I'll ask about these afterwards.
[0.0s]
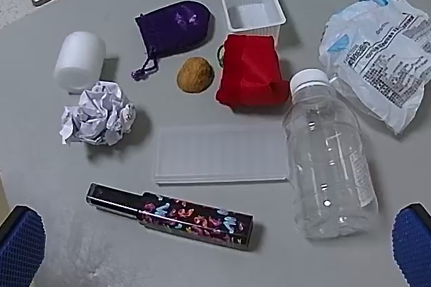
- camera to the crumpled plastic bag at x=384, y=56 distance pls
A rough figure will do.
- 31 centimeters
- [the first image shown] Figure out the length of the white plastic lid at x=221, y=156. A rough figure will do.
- 10 centimeters
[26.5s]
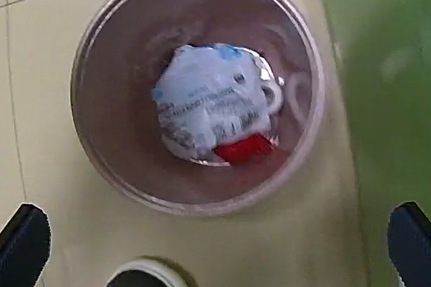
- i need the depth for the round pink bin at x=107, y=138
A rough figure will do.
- 37 centimeters
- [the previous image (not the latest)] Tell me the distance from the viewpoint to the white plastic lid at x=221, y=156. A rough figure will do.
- 33 centimeters
